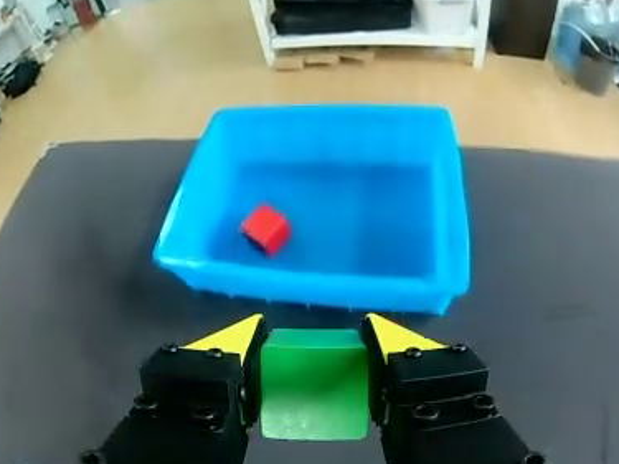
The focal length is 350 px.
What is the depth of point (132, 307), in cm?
29.4
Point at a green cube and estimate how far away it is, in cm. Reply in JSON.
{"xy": [314, 370], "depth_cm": 9.4}
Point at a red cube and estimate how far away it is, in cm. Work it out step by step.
Location: (266, 227)
Endpoints: (252, 213), (283, 244)
Span in pixels = √((283 - 252)² + (244 - 213)²) = 44 px
True span ≈ 3.8 cm
Depth = focal length · true span / span in pixels = 350 · 3.8 / 44 = 30.2 cm
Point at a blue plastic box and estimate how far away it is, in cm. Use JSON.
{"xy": [365, 180], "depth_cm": 34.3}
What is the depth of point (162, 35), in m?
2.288
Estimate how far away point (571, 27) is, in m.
1.352
